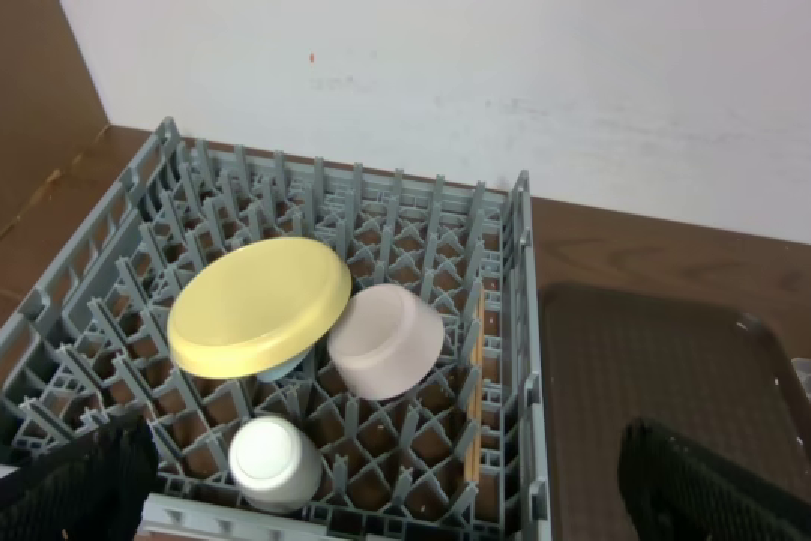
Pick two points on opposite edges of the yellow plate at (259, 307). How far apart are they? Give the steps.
True size ≈ 17.0 cm
Edges: (172, 349), (344, 263)
Apparent size = √((344 - 172)² + (349 - 263)²) = 192 px
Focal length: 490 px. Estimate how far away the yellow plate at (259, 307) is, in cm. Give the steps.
Depth = focal length · true size / apparent size = 490 · 17.0 / 192 = 43.4 cm
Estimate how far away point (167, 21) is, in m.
0.652
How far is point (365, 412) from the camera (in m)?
0.514
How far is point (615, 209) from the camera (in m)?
0.739
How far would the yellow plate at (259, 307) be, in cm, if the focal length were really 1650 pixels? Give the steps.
Depth = focal length · true size / apparent size = 1650 · 17.0 / 192 = 146.1 cm
